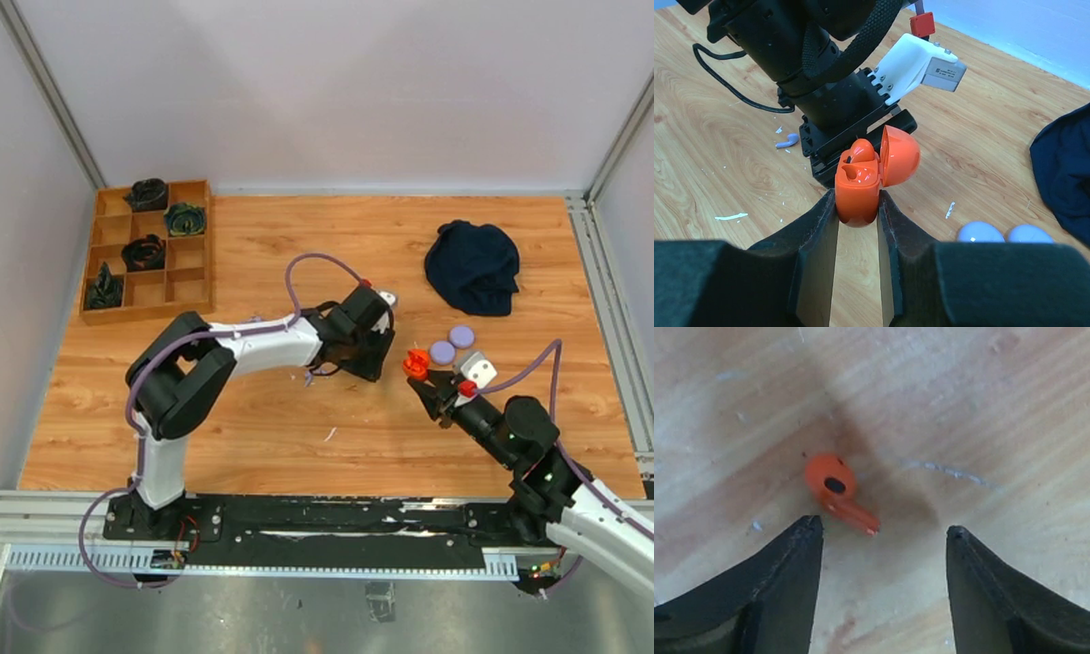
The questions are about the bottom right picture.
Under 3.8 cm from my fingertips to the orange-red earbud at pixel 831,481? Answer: yes
